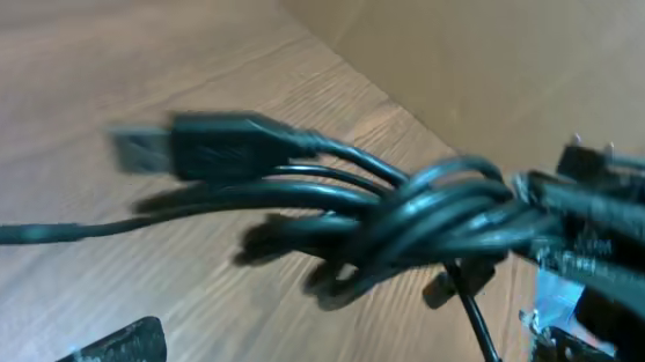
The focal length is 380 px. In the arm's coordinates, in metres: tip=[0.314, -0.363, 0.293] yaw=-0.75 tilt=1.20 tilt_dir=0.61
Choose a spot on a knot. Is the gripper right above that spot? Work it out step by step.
Knot: at (424, 219)
Going straight down, the gripper lands: below the picture
Gap right in the picture: about 0.009 m
Gap up in the picture: about 0.028 m
Picture right, in the arm's axes = (cos(yaw), sin(yaw)) = (cos(-0.75), sin(-0.75)) = (0.732, -0.682)
Picture up, in the arm's axes = (-sin(yaw), cos(yaw)) = (0.682, 0.732)
Move = gap right * picture right + gap up * picture up = 0.009 * (0.732, -0.682) + 0.028 * (0.682, 0.732) = (0.026, 0.014) m
Target = tip + move = (0.314, -0.363) + (0.026, 0.014) = (0.340, -0.349) m
Length of the move = sqrt(0.026^2 + 0.014^2) = 0.030 m
Lined up (within 0.02 m)? 0.030 >= 0.02, so no
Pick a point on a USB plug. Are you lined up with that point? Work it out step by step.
USB plug: at (210, 145)
Going straight down, the gripper lands: below the picture
Gap right in the picture: about -0.047 m
Gap up in the picture: about 0.037 m
Picture right, in the arm's axes = (cos(yaw), sin(yaw)) = (cos(-0.75), sin(-0.75)) = (0.732, -0.682)
Picture up, in the arm's axes = (-sin(yaw), cos(yaw)) = (0.682, 0.732)
Move = gap right * picture right + gap up * picture up = -0.047 * (0.732, -0.682) + 0.037 * (0.682, 0.732) = (-0.009, 0.059) m
Target = tip + move = (0.314, -0.363) + (-0.009, 0.059) = (0.305, -0.304) m
Length of the move = sqrt((-0.009)^2 + 0.059^2) = 0.060 m
Lined up (within 0.02 m)? 0.060 >= 0.02, so no
